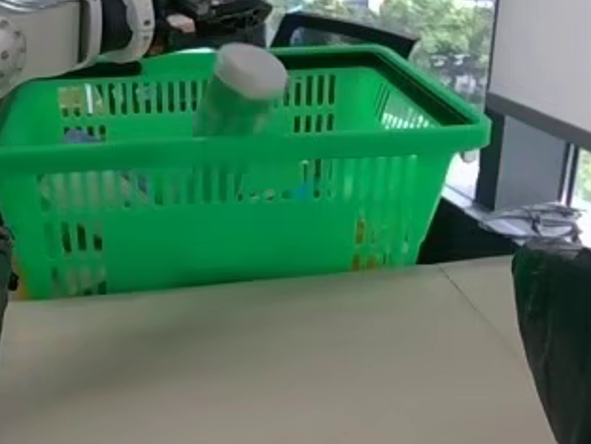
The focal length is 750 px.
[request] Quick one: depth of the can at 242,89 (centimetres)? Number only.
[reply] 58.9
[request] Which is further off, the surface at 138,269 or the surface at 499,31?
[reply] surface at 499,31
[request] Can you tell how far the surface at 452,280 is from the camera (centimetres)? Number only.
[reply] 59.4
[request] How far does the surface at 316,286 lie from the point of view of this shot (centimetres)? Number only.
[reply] 58.0
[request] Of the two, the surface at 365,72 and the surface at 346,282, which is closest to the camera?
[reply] surface at 346,282
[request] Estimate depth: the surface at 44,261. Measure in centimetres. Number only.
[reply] 55.6
